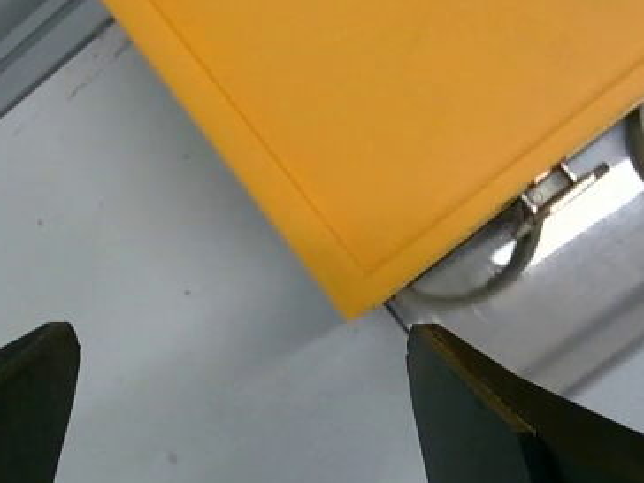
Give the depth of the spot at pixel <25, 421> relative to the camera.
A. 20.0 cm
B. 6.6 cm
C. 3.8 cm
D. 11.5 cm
D
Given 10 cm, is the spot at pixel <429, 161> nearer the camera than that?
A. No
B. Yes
A
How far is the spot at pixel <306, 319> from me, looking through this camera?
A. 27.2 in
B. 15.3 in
B
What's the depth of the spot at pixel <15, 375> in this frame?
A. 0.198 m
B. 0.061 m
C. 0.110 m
C
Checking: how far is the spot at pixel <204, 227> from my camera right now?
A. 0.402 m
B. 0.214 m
A
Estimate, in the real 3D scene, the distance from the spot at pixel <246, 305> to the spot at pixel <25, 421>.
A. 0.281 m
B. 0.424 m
A
